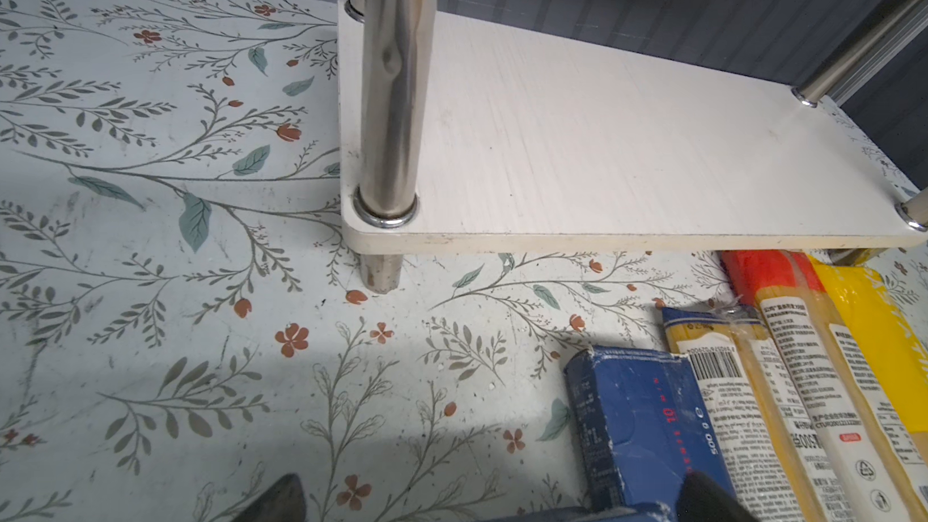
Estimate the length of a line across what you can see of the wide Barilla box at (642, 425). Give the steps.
True span ~ 7.2 cm
Opposite edges: (579, 439), (707, 412)
Span in the image = sqrt((707 - 579)**2 + (439 - 412)**2) = 131 px
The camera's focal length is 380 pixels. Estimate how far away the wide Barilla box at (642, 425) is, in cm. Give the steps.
Distance = focal length * true span / span in the image = 380 * 7.2 / 131 = 20.9 cm
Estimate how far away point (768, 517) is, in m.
0.203
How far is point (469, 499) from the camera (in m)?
0.188
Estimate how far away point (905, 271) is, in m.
0.427
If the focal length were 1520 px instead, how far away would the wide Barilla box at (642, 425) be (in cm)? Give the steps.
Distance = focal length * true span / span in the image = 1520 * 7.2 / 131 = 83.5 cm
